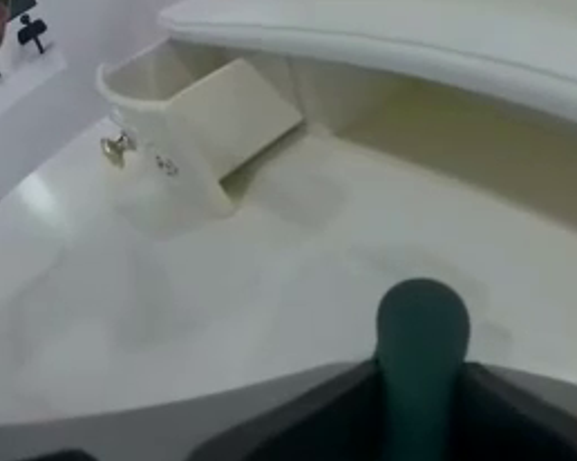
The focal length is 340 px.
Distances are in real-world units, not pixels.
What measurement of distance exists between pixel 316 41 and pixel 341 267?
0.106 meters

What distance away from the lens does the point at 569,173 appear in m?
0.144

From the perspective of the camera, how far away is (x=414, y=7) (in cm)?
12.7

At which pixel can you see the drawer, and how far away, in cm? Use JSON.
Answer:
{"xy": [191, 121], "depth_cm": 18.8}

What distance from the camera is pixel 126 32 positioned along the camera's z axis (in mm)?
833

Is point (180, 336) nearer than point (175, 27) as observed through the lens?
Yes

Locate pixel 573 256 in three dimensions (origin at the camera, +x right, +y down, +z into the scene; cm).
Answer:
(13.0, 1.6, 11.9)

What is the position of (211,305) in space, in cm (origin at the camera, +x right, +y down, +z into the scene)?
(-4.0, 3.8, 18.4)

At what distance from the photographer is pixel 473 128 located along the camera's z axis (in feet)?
0.633

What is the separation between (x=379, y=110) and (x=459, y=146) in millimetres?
73

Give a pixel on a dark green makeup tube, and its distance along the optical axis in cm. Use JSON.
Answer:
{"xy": [423, 343], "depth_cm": 10.0}

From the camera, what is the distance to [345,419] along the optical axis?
87 mm

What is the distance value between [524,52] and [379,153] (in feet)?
0.423

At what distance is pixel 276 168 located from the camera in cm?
23.3

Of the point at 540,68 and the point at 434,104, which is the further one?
the point at 434,104

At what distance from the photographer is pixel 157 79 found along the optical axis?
0.289 metres

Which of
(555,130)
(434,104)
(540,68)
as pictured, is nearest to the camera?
(540,68)

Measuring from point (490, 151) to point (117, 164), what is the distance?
24.9 cm

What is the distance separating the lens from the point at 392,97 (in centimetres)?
23.9
